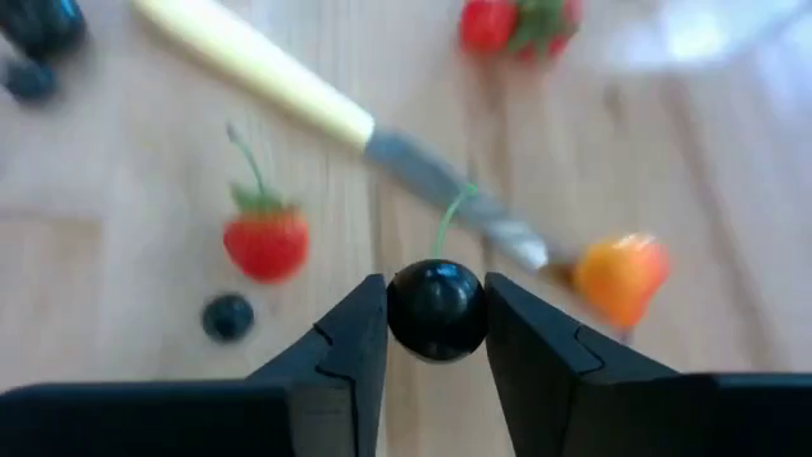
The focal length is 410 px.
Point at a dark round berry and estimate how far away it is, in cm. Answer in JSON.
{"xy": [435, 307], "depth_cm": 9.4}
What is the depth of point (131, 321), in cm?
12.5
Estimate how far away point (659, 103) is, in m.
0.21
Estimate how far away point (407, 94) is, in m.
0.17
